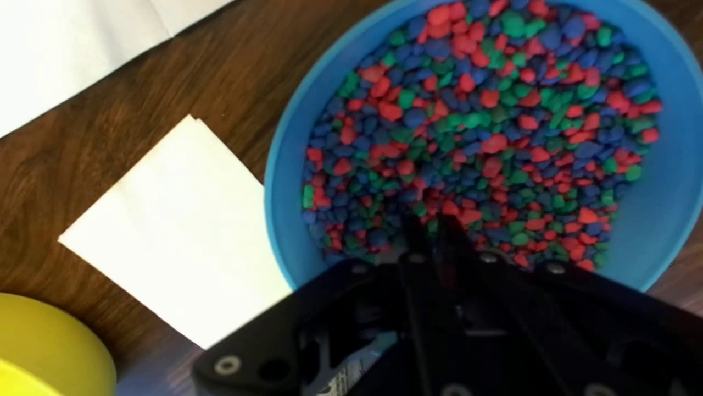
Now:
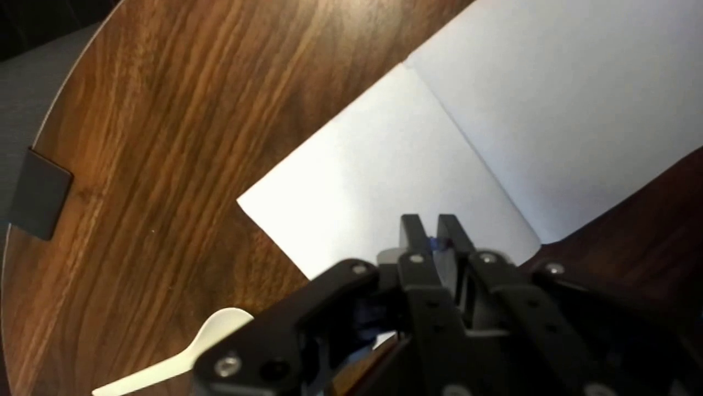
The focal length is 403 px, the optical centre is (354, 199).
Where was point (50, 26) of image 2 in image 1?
out of view
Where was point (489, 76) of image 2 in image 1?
out of view
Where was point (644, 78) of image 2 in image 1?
out of view
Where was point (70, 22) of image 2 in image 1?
out of view
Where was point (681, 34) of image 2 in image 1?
out of view
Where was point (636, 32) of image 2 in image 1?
out of view
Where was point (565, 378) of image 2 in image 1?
on the gripper
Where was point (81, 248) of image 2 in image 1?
out of view
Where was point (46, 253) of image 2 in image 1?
out of view
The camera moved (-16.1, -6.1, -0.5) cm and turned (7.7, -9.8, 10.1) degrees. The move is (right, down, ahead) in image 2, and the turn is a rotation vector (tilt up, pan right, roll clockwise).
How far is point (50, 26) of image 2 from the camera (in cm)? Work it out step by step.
In image 1: out of view, so can't triangulate
Depth ~ 117.6 cm
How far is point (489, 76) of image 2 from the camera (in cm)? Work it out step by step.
In image 1: out of view, so can't triangulate
Depth ~ 18.9 cm
